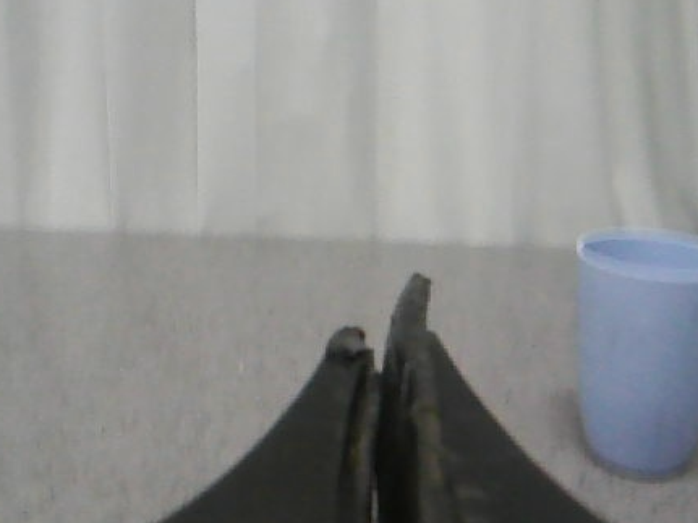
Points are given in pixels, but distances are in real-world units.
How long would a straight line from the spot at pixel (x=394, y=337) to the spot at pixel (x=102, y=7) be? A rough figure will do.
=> About 74 centimeters apart.
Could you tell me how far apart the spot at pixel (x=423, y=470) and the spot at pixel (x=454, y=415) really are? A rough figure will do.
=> Around 1 centimeter.
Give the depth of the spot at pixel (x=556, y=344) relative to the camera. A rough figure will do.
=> 57 centimeters or so.
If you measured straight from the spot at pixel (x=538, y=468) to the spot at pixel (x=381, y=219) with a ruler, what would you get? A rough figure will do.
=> Around 74 centimeters, point to point.
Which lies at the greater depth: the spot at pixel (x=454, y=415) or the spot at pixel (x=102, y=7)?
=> Looks like the spot at pixel (x=102, y=7).
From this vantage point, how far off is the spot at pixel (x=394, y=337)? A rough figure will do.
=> The depth is 12 centimeters.
